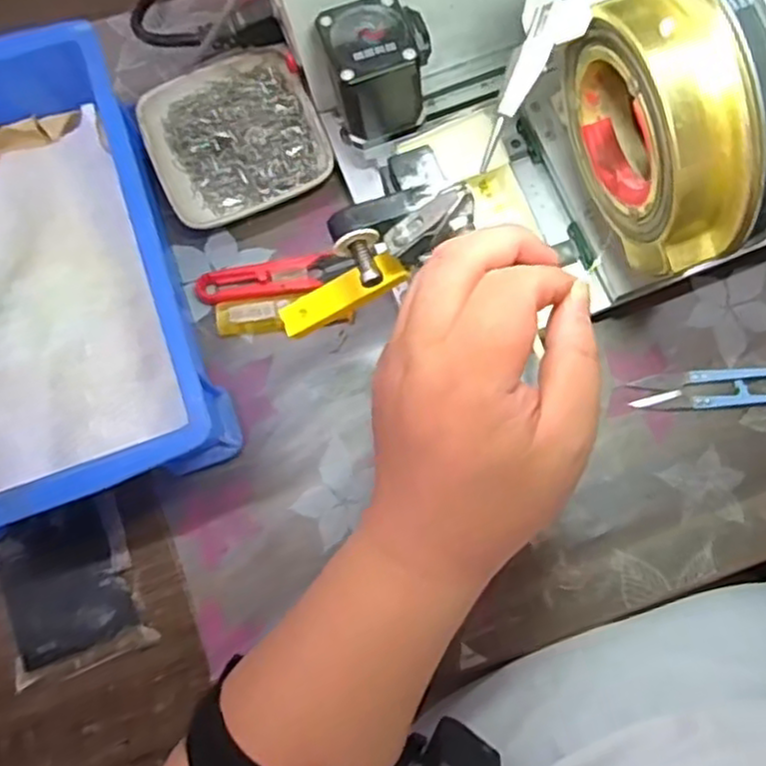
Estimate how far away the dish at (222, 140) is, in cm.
43.2
